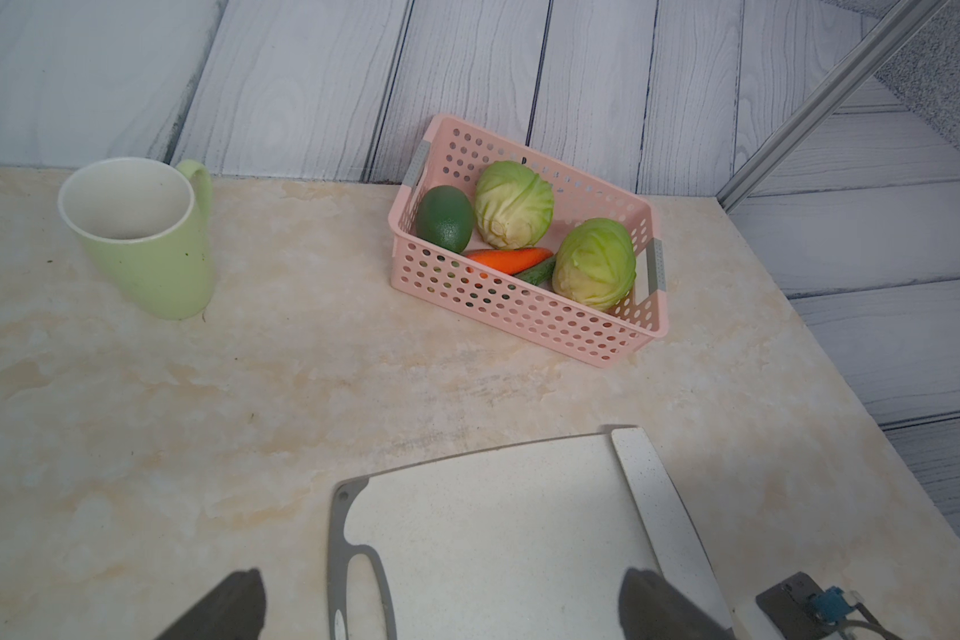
Operator: Would you need to slide right to line up with the pink basket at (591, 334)? Return a boolean.
Robot: True
Operator: In the wrist-mounted camera's frame, is an up or a down shift needed to point at the green mug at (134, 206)?
Robot: Needs to go up.
Operator: Which way must you shift to be aligned with the green mug: left or right?
Robot: I'd say left.
Operator: Along the approach direction, how far is the pink basket past the fingertips? (in inches)
Robot: 12 inches from the fingertips.
